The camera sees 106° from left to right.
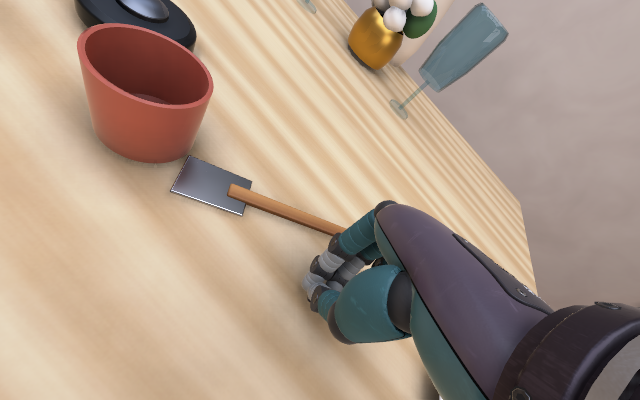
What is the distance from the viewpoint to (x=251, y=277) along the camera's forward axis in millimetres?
181

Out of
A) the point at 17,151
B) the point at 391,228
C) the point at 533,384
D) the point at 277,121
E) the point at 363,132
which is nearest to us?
the point at 533,384

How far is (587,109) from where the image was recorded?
140.8 cm

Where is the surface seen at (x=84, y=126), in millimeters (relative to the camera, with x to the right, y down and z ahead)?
(-161, -50, 167)

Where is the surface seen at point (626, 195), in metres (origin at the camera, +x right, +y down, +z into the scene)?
(1.881, -0.028, 1.498)

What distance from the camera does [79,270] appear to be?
0.132 meters

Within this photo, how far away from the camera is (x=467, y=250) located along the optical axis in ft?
0.305

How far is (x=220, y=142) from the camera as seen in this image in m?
0.224

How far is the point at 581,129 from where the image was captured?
4.789 ft

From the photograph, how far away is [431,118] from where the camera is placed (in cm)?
64.4

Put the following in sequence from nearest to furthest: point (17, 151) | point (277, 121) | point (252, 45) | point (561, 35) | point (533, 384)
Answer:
point (533, 384), point (17, 151), point (277, 121), point (252, 45), point (561, 35)

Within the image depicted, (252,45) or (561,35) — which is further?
(561,35)

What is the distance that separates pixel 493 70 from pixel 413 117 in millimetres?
1443

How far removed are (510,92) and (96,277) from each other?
2063 millimetres

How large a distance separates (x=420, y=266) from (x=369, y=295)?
0.023 meters

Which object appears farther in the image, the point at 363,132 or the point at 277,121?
the point at 363,132

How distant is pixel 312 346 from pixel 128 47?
9.57 inches

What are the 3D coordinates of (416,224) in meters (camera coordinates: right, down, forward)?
(0.043, 0.011, 0.108)

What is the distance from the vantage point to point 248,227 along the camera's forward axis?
0.654ft

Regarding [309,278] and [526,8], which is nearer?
[309,278]

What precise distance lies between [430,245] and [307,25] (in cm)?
52.5

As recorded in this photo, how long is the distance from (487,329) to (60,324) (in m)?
0.181

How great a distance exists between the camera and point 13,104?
0.150 meters
